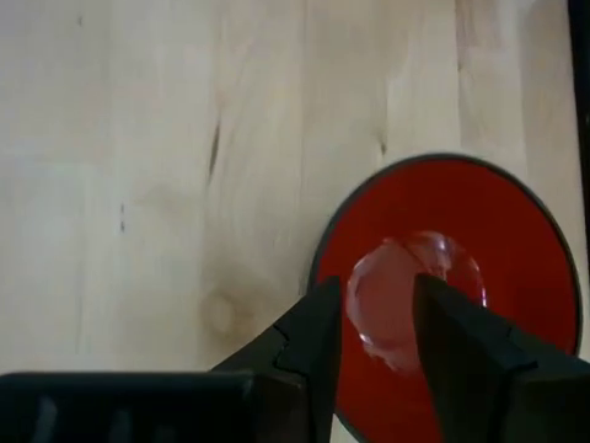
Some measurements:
**Question:** So how far away from us is the spot at column 225, row 343 in this picture? (in inches) Number only.
**Answer:** 7.5

**Question:** So how far away from us is the spot at column 218, row 144 in this picture? (in inches) Number only.
**Answer:** 7.9

**Question:** So how far away from us is the spot at column 82, row 192 in this picture? (in inches) Number only.
**Answer:** 7.3

**Question:** So how far away from us is the spot at column 161, row 308 in this picture? (in inches) Number only.
**Answer:** 7.3

**Question:** So how far away from us is the spot at column 327, row 158 in this picture? (in inches) Number only.
**Answer:** 8.3

**Question:** So how far away from us is the spot at column 19, row 225 in this picture? (in inches) Number only.
**Answer:** 7.0

**Question:** Distance from the spot at column 225, row 343 to the spot at column 218, row 144? (in inches) Number only.
**Answer:** 3.8

**Question:** Give me the depth of the spot at column 165, row 78. (in inches) Number only.
**Answer:** 7.8

